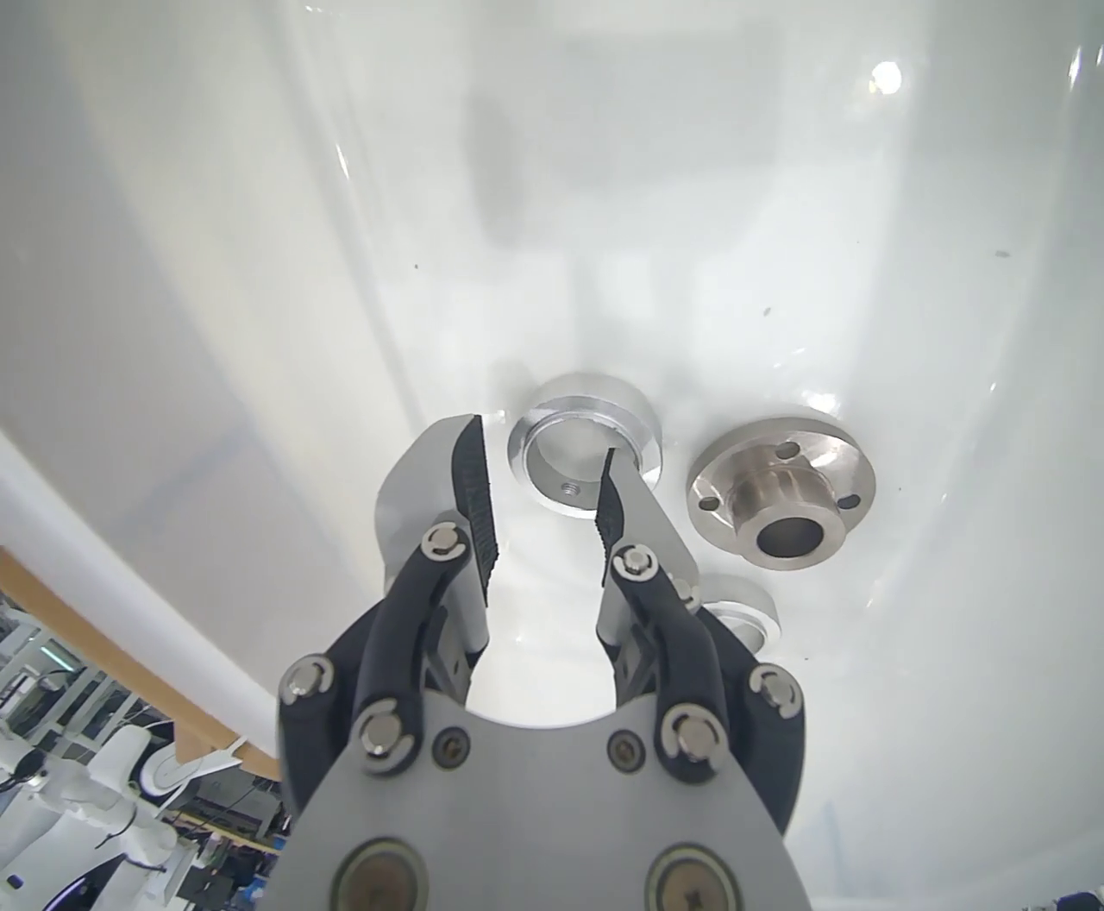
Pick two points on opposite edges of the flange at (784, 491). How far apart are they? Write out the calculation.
True size ≈ 4.6 cm
Edge pixels: (714, 440), (846, 538)
Apparent size = √((846 − 714)² + (538 − 440)²) = 164 px
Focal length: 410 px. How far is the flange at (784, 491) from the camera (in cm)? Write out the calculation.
Depth = focal length × true size / apparent size = 410 × 4.6 / 164 = 11.5 cm
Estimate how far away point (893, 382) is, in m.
0.11
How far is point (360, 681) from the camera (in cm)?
6.7
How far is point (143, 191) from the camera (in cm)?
11.8
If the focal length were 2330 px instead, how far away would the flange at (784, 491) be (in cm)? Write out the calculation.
Depth = focal length × true size / apparent size = 2330 × 4.6 / 164 = 65.4 cm
